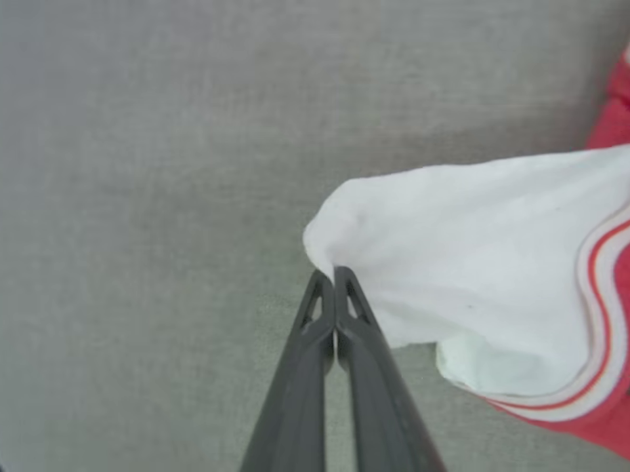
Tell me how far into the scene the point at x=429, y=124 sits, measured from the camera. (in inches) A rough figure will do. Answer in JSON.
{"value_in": 7}
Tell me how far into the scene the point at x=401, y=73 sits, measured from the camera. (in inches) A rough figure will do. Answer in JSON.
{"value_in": 7}
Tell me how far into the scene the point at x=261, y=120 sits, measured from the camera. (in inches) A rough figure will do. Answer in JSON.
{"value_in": 8}
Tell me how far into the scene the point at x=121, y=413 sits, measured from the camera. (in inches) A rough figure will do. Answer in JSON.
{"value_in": 9}
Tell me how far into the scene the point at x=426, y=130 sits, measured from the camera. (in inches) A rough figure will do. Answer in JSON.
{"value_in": 7}
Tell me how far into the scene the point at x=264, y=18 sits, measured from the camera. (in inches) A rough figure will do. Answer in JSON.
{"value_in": 8}
